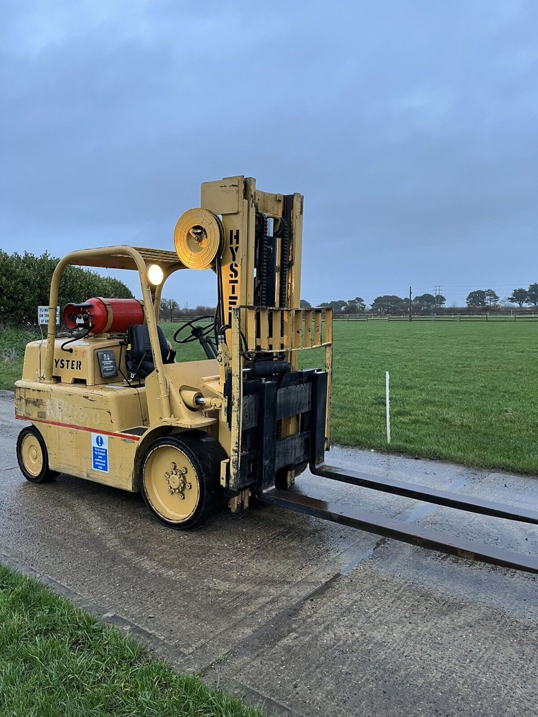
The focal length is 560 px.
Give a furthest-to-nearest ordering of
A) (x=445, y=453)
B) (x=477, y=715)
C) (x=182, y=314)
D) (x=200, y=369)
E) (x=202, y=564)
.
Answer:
(x=182, y=314)
(x=445, y=453)
(x=200, y=369)
(x=202, y=564)
(x=477, y=715)

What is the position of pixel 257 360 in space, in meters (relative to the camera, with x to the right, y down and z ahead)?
(-0.10, 0.02, 5.08)

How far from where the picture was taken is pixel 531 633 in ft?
11.2

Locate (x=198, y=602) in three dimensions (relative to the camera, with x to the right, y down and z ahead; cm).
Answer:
(-47, 163, 375)

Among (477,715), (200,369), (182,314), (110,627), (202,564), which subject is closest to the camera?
(477,715)

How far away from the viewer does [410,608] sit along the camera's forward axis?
368cm

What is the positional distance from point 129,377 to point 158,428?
1.02 metres

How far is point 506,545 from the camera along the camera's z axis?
15.3ft

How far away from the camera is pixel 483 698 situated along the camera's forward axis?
2855mm

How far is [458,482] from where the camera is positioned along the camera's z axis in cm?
636

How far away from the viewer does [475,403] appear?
11320mm

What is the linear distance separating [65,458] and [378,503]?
127 inches

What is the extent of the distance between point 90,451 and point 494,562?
3.71 meters

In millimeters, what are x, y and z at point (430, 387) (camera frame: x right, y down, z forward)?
(3957, 698, 13688)

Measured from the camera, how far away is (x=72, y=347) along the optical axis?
5.80m

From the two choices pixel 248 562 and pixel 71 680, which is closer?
pixel 71 680

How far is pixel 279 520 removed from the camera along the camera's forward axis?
514 cm

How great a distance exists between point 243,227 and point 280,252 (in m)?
0.69

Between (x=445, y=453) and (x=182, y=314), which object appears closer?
(x=445, y=453)

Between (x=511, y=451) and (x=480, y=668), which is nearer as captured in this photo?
(x=480, y=668)

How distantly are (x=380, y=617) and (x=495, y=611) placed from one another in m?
0.77

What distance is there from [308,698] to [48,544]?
2735 millimetres

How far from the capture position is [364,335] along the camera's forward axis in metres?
36.9
